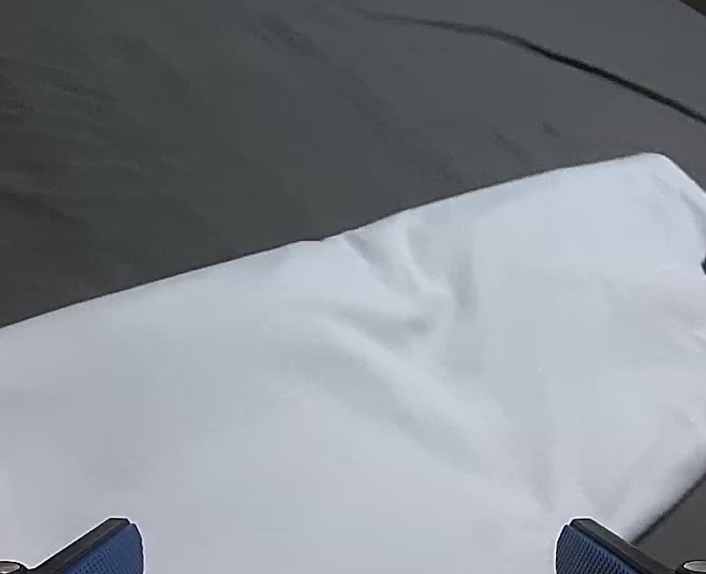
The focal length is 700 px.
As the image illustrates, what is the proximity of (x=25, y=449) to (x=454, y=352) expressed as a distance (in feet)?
0.578

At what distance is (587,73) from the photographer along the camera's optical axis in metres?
0.587

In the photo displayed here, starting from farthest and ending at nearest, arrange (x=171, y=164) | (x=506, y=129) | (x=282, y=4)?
(x=282, y=4), (x=506, y=129), (x=171, y=164)

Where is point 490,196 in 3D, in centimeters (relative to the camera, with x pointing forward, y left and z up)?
(38.4, -7.6, 5.1)

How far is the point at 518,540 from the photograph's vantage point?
23.2 cm

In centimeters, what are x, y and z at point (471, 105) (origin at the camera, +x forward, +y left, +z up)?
(48.5, -8.4, 13.0)

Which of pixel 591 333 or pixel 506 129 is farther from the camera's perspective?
pixel 506 129

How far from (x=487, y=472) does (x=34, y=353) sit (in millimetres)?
182

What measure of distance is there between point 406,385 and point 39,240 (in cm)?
18.2

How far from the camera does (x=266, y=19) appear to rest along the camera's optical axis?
0.541 meters

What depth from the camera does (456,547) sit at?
227 millimetres

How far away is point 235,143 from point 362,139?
7.7 centimetres

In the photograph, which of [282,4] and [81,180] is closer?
[81,180]

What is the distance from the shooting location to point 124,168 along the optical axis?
359 millimetres

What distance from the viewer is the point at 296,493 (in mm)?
233

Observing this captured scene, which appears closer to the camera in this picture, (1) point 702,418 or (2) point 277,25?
(1) point 702,418

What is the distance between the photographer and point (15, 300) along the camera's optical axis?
278 mm

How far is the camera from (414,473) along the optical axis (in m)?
0.247

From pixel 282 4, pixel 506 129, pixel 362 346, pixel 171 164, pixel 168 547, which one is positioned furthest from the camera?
pixel 282 4

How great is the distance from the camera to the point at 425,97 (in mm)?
479

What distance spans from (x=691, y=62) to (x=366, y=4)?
1.219 feet

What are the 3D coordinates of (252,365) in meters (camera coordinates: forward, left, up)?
(0.272, 0.039, -0.030)

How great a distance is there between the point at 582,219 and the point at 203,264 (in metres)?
0.212
